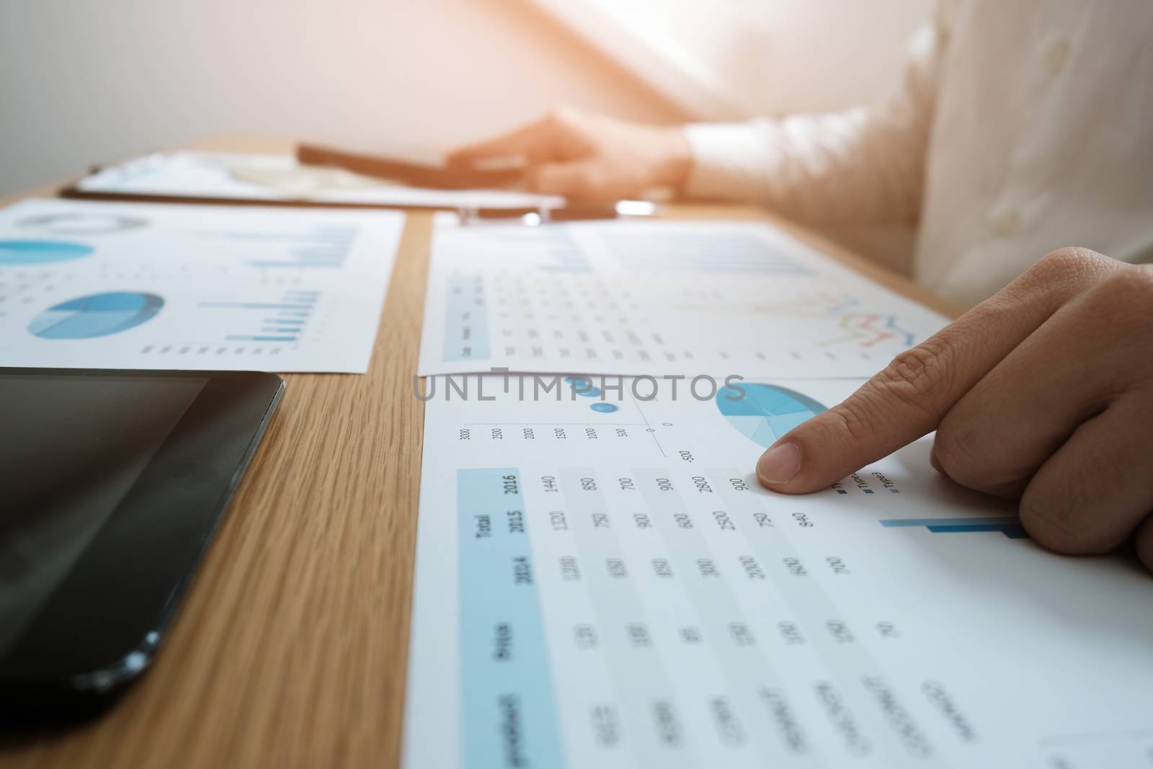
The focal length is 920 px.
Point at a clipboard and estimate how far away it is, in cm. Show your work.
Pixel: (331, 190)
Edges: (68, 186), (654, 209)
Size in pixels = sqrt((654 - 68)**2 + (209 - 186)**2) = 586 px
True size ~ 32.6 cm
Distance from the camera = focal length * true size / size in pixels = 920 * 32.6 / 586 = 51.2 cm
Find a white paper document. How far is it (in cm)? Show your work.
Pixel: (655, 303)
Edges: (429, 290), (941, 317)
Size in pixels = sqrt((941 - 429)**2 + (317 - 290)**2) = 513 px
True size ~ 20.0 cm
Distance from the camera = focal length * true size / size in pixels = 920 * 20.0 / 513 = 35.9 cm
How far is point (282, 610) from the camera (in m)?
0.213
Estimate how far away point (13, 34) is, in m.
0.719
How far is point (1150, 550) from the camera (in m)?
0.231
